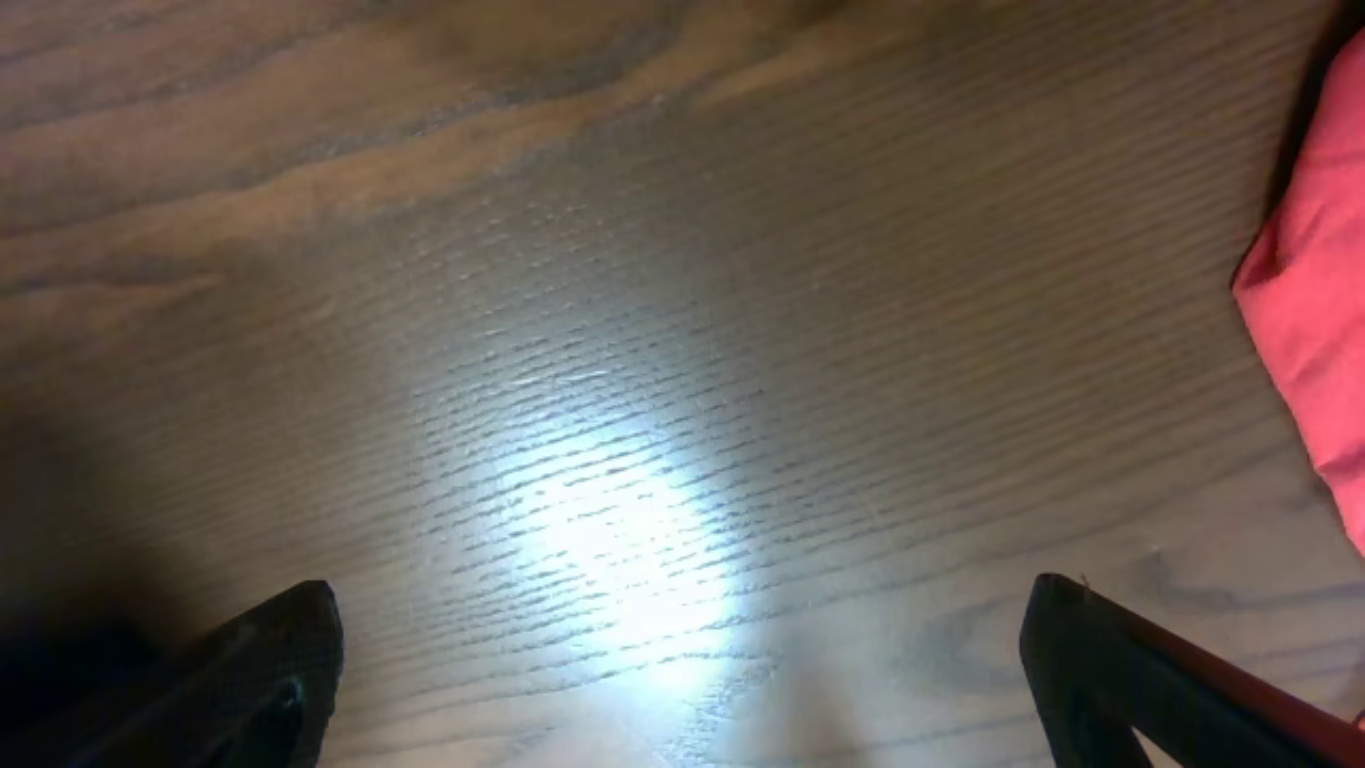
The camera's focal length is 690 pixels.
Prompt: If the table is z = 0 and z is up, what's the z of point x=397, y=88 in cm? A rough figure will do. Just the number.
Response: 0

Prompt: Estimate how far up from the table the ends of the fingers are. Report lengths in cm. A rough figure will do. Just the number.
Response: 12

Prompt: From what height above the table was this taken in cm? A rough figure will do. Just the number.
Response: 19

